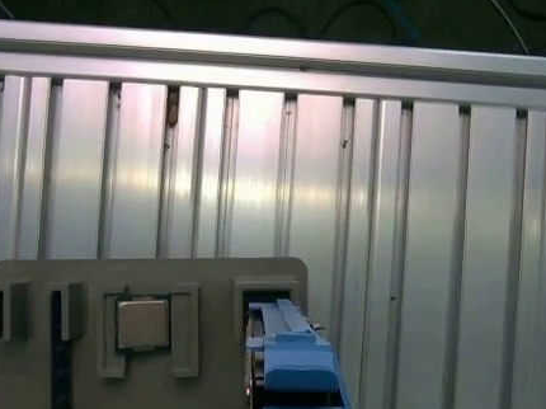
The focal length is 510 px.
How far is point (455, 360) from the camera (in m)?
0.342
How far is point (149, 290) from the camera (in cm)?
32.9
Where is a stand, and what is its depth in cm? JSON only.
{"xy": [32, 380], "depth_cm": 32.8}
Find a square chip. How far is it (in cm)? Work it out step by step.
Position in the image: (142, 323)
Endpoints: (143, 297), (143, 351)
Apparent size = 351 − 297 = 54 px
Real size ≈ 3.4 cm
Depth = focal length × real size / apparent size = 510 × 3.4 / 54 = 32.1 cm
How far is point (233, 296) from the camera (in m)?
0.330
